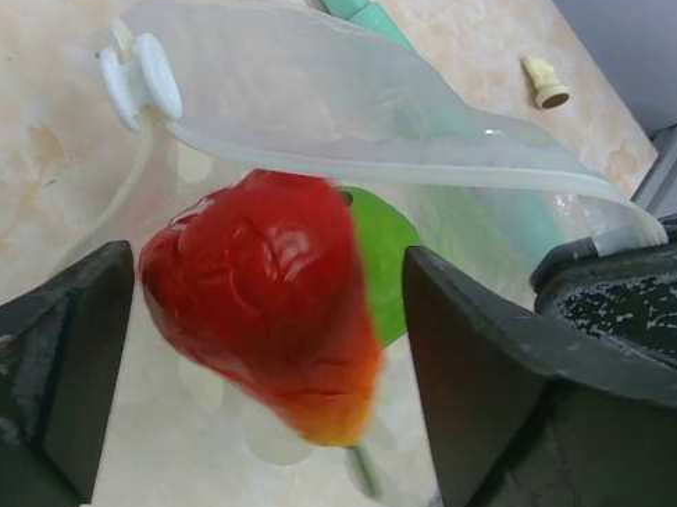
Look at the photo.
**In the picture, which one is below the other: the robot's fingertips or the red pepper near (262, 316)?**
The red pepper near (262, 316).

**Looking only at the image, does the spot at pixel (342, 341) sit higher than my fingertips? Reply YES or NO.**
NO.

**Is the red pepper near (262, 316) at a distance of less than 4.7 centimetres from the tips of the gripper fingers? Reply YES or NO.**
YES.

